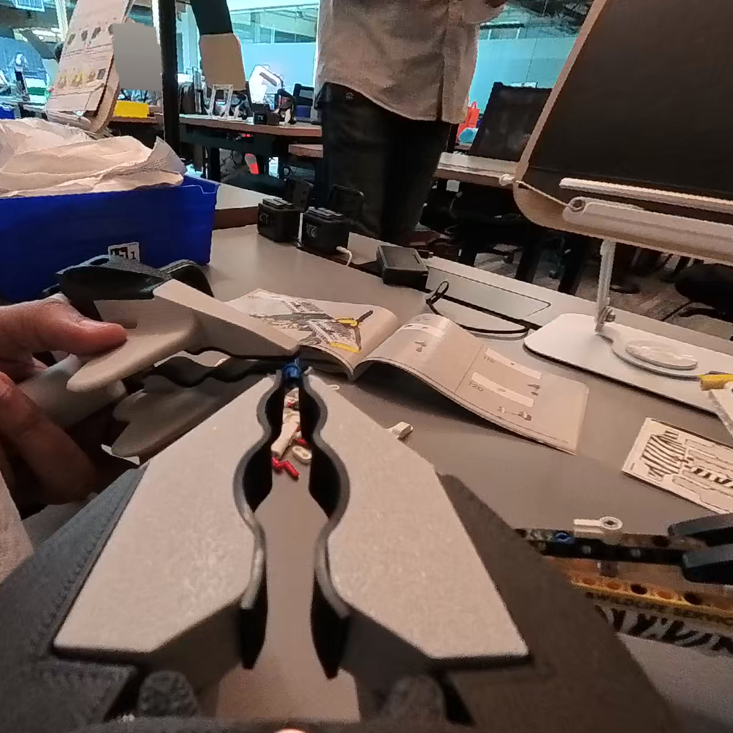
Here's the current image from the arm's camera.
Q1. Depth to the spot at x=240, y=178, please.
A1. 323.3 cm

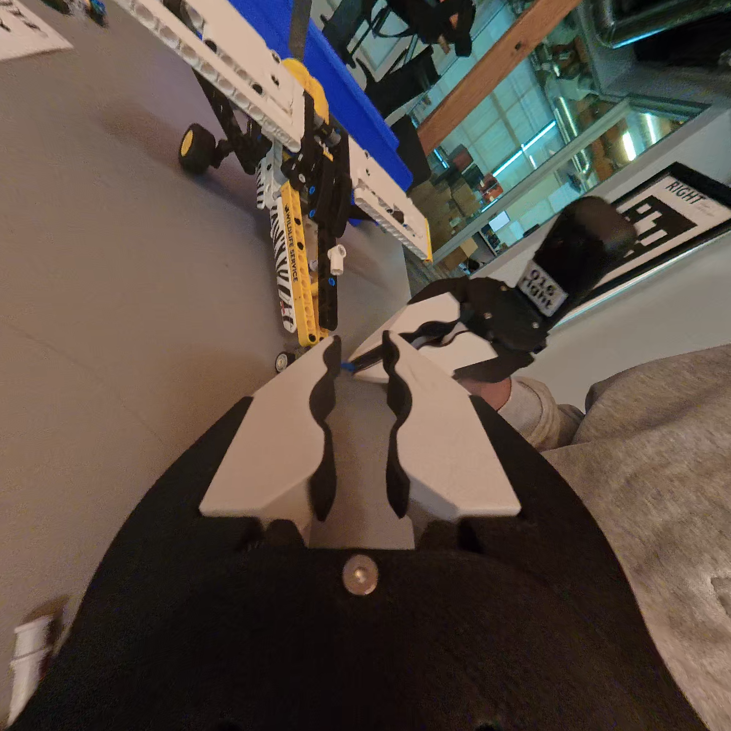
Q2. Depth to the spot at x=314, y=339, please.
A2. 17.6 cm

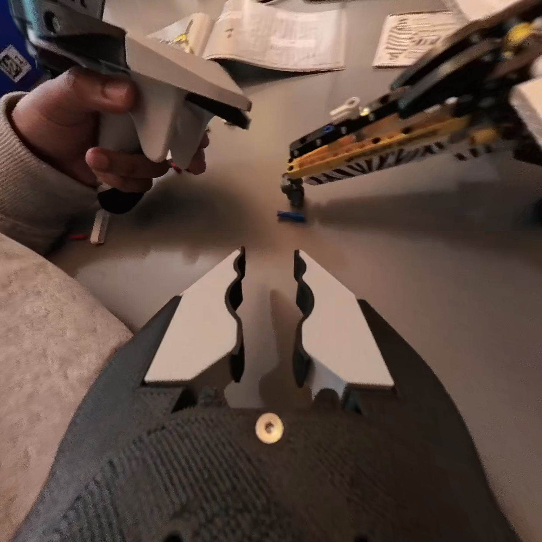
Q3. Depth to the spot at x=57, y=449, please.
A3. 10.6 cm

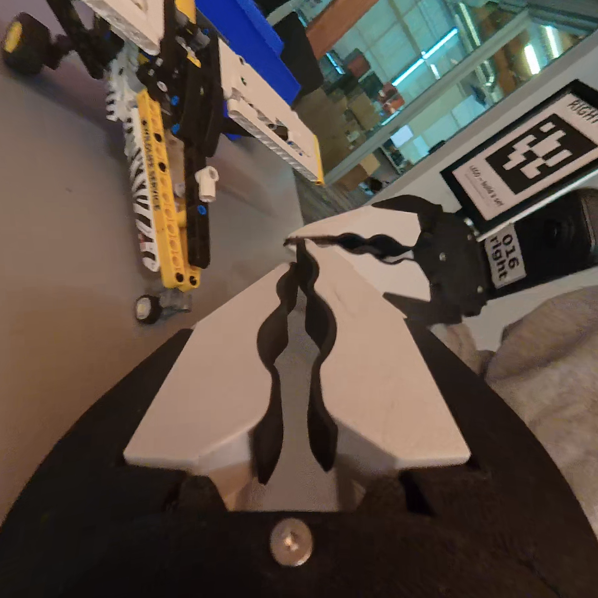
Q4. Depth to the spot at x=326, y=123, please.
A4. 441.7 cm

